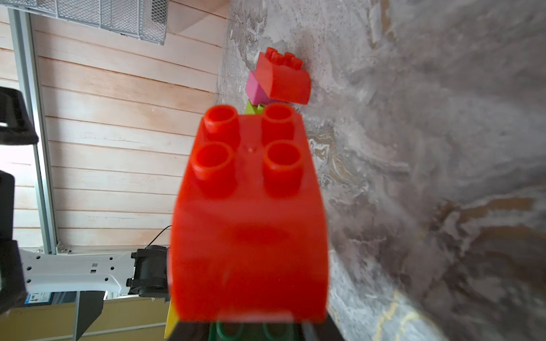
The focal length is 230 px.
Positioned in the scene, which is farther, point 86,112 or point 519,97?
point 86,112

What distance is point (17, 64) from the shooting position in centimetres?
43.7

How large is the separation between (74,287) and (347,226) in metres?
0.47

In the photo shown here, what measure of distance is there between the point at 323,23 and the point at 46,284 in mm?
518

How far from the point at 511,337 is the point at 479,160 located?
47 millimetres

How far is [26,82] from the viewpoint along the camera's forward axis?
0.46 m

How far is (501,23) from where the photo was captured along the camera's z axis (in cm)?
7.4

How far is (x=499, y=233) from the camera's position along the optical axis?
7.4cm

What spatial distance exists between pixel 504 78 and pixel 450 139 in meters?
0.02

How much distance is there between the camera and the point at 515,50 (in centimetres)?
7.1

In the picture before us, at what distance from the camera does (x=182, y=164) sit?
693 millimetres

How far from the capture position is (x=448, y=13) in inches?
3.43

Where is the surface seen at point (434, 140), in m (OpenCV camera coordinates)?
(0.061, -0.011, 0.091)

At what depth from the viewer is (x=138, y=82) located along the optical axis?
547mm

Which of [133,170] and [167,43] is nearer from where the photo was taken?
[167,43]

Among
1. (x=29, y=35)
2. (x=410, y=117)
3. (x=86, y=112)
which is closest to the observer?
(x=410, y=117)

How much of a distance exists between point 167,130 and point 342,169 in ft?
2.01

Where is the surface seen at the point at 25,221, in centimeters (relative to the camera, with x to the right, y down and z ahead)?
(-71.5, 13.9, 60.7)

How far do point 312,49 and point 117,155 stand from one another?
2.133ft

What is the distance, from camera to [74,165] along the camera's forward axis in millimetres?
590

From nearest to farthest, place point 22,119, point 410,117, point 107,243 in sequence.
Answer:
point 410,117
point 22,119
point 107,243

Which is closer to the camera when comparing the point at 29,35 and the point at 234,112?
the point at 234,112

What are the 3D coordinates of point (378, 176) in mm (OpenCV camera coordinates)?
(50, 2, 113)
